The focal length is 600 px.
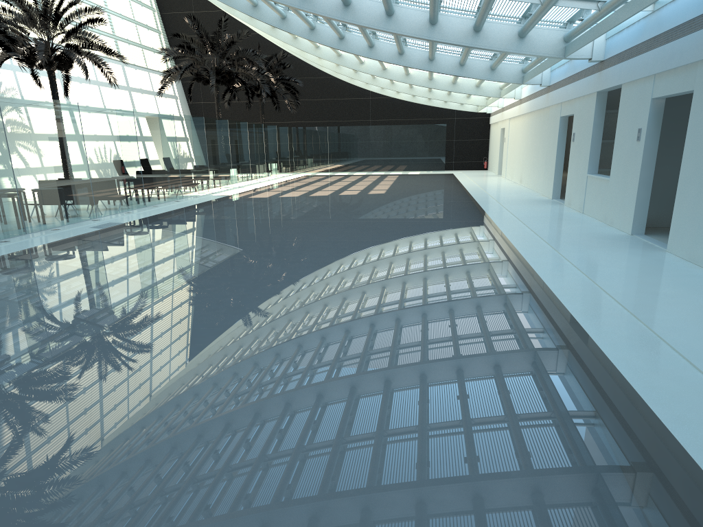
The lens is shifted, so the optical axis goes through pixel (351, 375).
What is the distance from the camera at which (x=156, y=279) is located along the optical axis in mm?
8102

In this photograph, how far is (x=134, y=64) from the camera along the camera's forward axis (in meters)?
31.4

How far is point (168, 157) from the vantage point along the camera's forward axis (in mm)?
18985

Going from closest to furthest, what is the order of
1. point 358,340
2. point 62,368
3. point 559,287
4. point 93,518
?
point 93,518 < point 62,368 < point 358,340 < point 559,287

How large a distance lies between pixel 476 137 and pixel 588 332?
112 feet

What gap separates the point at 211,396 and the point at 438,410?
1.61 m

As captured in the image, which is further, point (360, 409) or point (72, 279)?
point (72, 279)

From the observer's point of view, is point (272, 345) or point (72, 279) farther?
point (72, 279)

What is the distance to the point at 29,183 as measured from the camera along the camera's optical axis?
487 inches

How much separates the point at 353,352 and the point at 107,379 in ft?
6.50

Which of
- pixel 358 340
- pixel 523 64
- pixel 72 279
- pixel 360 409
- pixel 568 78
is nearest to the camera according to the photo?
pixel 360 409

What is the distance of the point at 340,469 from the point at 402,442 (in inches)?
18.6

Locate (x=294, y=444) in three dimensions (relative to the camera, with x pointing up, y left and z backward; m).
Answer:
(-0.41, 0.34, -3.57)

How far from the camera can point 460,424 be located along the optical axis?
3.79 meters

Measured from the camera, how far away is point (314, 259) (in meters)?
9.37

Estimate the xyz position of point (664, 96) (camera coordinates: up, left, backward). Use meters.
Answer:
(4.49, -5.04, -9.65)

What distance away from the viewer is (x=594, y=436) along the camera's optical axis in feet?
11.8

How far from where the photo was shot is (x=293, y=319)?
6136 millimetres

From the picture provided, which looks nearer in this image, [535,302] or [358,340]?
[358,340]

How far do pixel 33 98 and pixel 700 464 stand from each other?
550 inches

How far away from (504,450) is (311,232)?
9.47 m

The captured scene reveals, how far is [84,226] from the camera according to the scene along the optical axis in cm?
1366

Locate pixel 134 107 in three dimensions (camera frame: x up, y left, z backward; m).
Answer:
(13.64, 11.08, -30.52)
